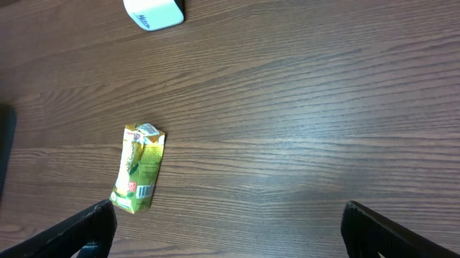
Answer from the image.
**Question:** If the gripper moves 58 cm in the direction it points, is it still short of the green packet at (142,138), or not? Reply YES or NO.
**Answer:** NO

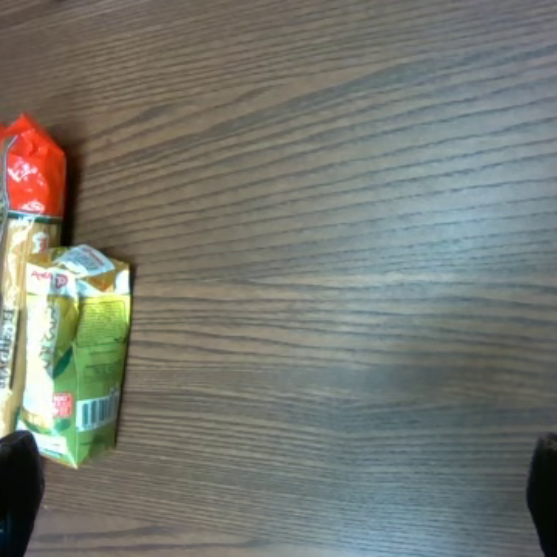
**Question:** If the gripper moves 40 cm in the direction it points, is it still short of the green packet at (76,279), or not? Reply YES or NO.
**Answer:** NO

